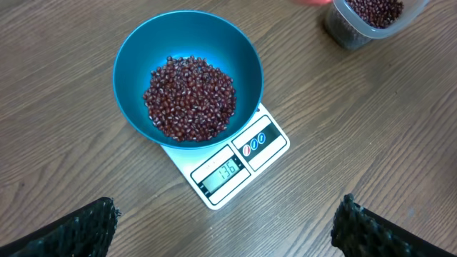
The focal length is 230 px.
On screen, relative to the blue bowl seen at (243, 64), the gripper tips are lower.
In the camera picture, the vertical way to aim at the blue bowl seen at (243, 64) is up.
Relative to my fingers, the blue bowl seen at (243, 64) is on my right.
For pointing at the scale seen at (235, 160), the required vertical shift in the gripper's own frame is down.
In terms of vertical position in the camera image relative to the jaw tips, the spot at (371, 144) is further up.
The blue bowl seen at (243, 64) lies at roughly 0.304 meters from the camera.
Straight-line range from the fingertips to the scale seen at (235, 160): 0.232 meters.
